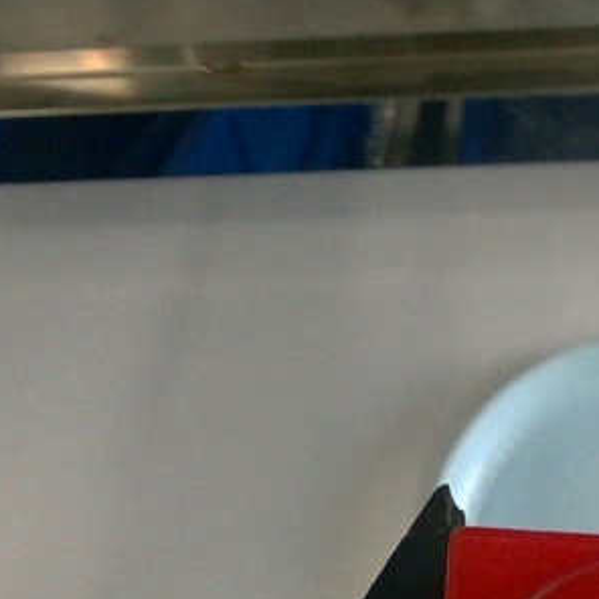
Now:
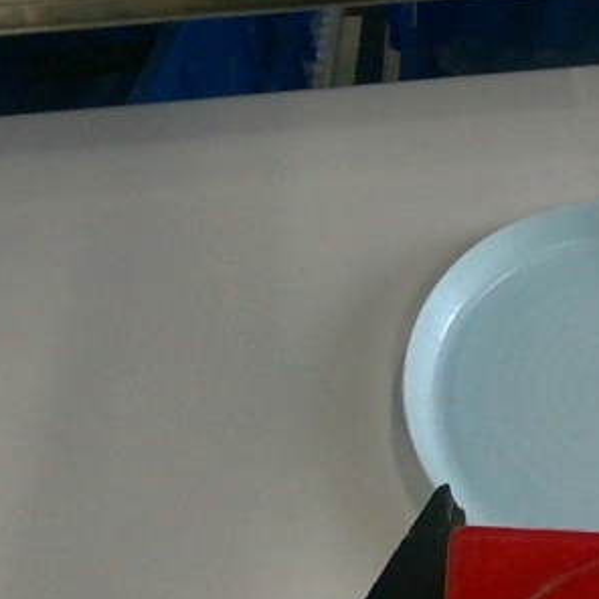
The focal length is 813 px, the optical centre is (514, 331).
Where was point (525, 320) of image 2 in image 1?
[569, 466]
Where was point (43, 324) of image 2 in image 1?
[46, 426]
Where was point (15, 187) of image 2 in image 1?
[36, 263]
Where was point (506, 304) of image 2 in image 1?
[550, 445]
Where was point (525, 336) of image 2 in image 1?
[568, 487]
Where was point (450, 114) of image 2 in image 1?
[504, 208]
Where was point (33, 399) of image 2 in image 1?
[25, 514]
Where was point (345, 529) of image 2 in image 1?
out of view
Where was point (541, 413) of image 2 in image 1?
hidden
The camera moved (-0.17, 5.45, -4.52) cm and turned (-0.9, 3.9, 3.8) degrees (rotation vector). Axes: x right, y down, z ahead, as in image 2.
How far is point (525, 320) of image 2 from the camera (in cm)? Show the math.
Same point in image 1: (569, 466)
Lens distortion: small
Without the rotation = (569, 466) rotated by (0.9, -3.9, -3.8) degrees = (522, 450)
Disparity in y = 450 − 320 = 130 px
Pixels from centre = 450 − 331 = 119 px
Depth = (focal length × move down − pixels from centre × move ahead) / disparity = (813 × 5.45 − 119 × (-4.52)) / 130 = (4430.85 − (-537.88)) / 130 = 4968.73 / 130 = 38.2 cm
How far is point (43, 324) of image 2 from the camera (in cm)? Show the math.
Same point in image 1: (46, 426)
Lens distortion: small
Without the rotation = (46, 426) rotated by (0.9, -3.9, -3.8) degrees = (-22, 451)
Disparity in y = 451 − 324 = 127 px
Pixels from centre = 451 − 331 = 120 px
Depth = (focal length × move down − pixels from centre × move ahead) / disparity = (813 × 5.45 − 120 × (-4.52)) / 127 = (4430.85 − (-542.4)) / 127 = 4973.25 / 127 = 39.2 cm
